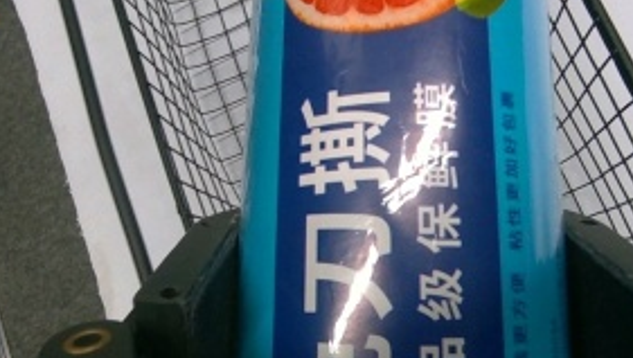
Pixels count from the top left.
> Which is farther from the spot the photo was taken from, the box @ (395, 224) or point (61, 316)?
Point (61, 316)
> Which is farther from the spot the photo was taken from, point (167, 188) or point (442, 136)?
Point (167, 188)
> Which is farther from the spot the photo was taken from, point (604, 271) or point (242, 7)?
Point (242, 7)
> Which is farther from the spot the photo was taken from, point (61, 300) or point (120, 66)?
Point (61, 300)
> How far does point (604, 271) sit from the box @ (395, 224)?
Roughly 35 millimetres
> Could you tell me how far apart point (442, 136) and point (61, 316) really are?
Roughly 1128 millimetres
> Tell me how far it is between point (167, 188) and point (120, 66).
Roughly 75 millimetres
